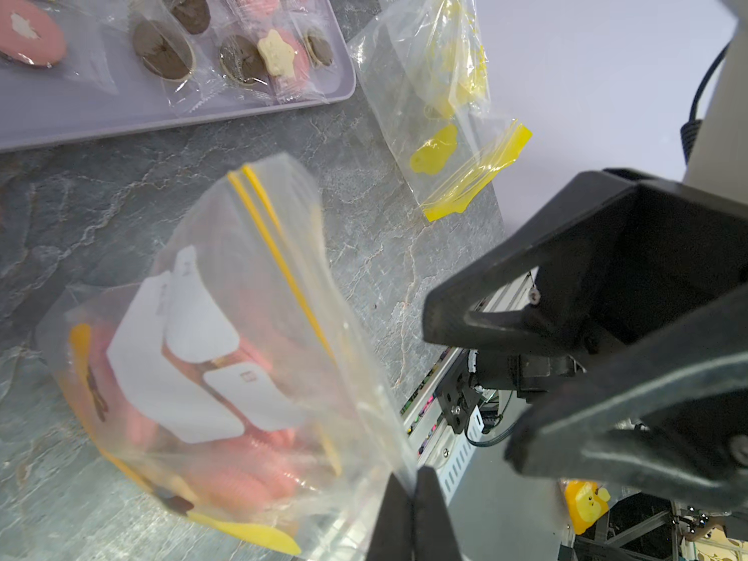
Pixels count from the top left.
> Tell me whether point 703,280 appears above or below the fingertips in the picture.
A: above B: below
A
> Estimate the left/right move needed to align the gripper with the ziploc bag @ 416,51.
1.1 centimetres right
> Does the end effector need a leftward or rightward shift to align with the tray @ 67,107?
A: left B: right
A
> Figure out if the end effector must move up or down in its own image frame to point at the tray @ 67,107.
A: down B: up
B
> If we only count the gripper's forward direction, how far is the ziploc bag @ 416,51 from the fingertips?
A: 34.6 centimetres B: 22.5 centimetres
A
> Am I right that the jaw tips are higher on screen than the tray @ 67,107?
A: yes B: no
B
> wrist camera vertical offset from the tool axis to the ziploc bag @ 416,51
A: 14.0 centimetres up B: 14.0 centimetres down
A
